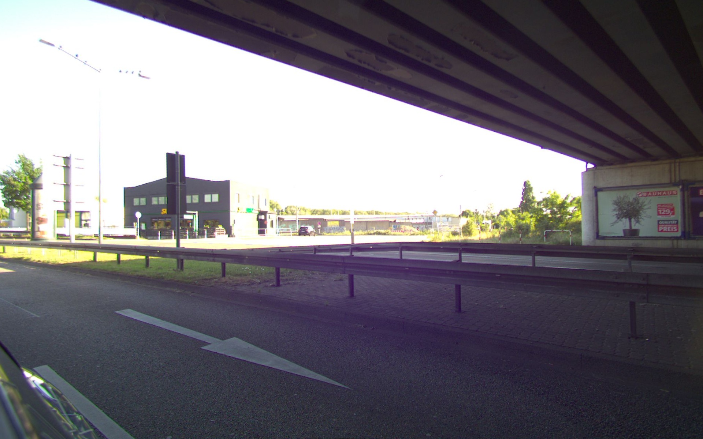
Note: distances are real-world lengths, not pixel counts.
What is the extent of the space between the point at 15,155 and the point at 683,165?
61323 millimetres

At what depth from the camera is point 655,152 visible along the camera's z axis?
1863 cm

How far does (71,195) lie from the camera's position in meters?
20.9

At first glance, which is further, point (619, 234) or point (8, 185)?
point (8, 185)

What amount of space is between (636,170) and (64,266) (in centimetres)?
2720

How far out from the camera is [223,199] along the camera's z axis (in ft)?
157

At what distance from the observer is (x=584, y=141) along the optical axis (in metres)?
16.9

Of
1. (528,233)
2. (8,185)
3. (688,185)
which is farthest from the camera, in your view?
(8,185)

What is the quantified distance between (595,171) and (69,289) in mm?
24870

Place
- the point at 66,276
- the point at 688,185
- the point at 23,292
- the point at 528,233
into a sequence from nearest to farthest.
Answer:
the point at 23,292, the point at 66,276, the point at 688,185, the point at 528,233

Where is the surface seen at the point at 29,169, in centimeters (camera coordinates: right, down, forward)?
(-3744, -560, 4313)

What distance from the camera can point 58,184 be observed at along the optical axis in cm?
2056

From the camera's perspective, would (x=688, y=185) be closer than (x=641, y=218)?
Yes

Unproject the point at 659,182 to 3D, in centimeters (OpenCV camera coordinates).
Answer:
(1658, -185, 1929)

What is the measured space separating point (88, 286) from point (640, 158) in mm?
25680

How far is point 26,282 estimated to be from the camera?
10.5 m

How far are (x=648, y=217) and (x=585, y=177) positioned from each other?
3679mm

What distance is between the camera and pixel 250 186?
52652 millimetres

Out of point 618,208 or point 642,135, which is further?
point 618,208

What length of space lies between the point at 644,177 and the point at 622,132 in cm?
708

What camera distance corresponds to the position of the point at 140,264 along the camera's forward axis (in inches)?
512

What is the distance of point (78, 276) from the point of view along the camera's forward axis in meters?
11.4

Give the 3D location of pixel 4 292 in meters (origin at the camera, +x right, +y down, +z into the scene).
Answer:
(-8.28, 1.74, 8.85)
